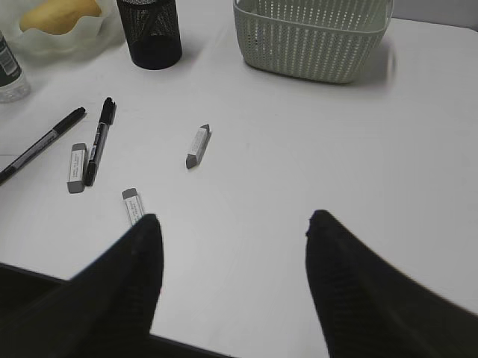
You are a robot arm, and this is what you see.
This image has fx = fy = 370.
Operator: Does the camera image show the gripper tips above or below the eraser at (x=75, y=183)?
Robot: below
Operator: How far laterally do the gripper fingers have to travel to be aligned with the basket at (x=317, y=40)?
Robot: 11 centimetres right
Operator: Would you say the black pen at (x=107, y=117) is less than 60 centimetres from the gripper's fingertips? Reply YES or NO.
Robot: YES
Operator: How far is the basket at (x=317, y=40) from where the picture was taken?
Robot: 45 centimetres
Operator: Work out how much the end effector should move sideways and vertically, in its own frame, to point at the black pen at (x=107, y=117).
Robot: 15 centimetres left / 6 centimetres down
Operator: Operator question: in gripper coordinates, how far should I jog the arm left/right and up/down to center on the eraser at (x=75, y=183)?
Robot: 16 centimetres left / 10 centimetres down
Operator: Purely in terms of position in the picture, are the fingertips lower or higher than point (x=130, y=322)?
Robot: higher
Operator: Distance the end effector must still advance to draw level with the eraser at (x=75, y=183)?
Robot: 25 centimetres
